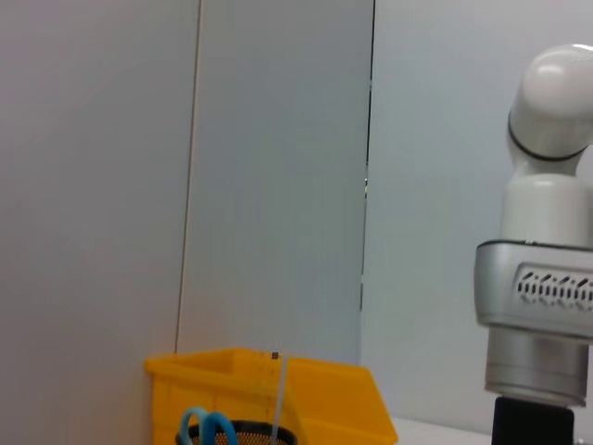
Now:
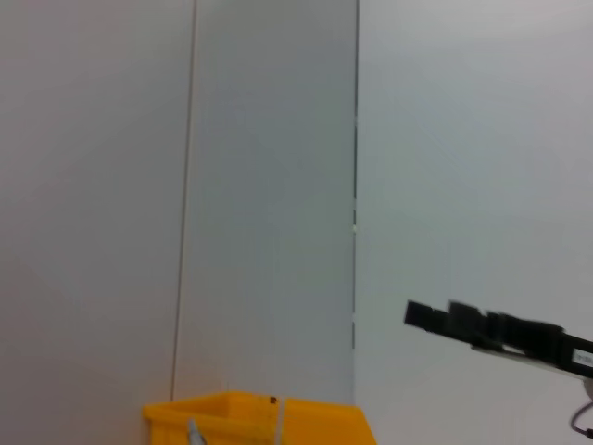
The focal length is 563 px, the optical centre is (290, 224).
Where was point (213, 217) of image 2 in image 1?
[221, 169]
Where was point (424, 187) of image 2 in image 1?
[441, 147]
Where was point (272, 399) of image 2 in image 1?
[275, 354]
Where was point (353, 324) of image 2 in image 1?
[361, 286]
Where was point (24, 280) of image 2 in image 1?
[22, 225]
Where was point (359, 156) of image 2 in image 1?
[373, 113]
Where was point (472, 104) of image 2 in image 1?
[495, 60]
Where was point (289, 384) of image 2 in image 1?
[294, 343]
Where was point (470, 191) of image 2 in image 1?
[488, 152]
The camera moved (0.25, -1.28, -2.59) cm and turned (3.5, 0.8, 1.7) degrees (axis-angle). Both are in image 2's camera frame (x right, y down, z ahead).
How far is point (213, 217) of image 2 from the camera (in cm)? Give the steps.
In image 1: (221, 169)
Lens distortion: small
Without the rotation = (221, 169) rotated by (-3.5, -0.8, -1.7) degrees = (212, 206)
Parallax in y = 206 − 217 = -11 px
Pixels from centre = 206 − 224 = -18 px
Depth = (focal length × move down − pixels from centre × move ahead) ÷ parallax = (563 × (-1.28) − (-18) × (-2.59)) ÷ (-11) = (-720.64 − 46.62) ÷ (-11) = -767.26 ÷ (-11) = 69.8 cm
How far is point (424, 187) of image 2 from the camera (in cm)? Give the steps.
In image 1: (441, 147)
Lens distortion: small
Without the rotation = (441, 147) rotated by (-3.5, -0.8, -1.7) degrees = (430, 178)
Parallax in y = 178 − 187 = -9 px, too small to triangulate
Depth ≈ 93.3 cm
